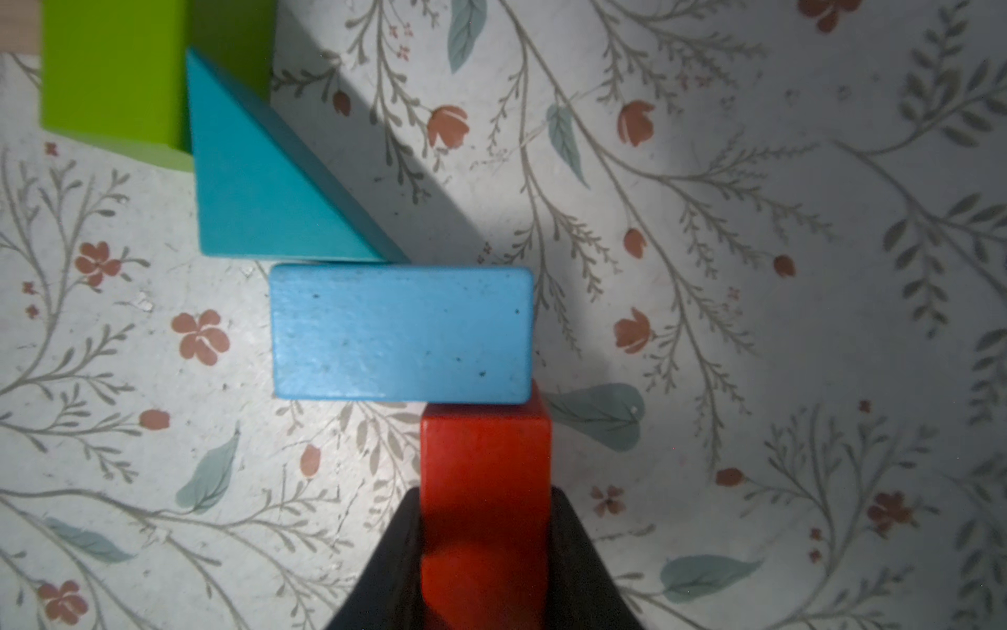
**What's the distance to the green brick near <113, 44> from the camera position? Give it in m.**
0.07 metres.

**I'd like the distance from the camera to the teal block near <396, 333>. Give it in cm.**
8 centimetres.

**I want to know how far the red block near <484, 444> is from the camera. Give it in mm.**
77 millimetres.

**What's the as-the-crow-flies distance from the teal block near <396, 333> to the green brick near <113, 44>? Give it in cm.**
8 centimetres.

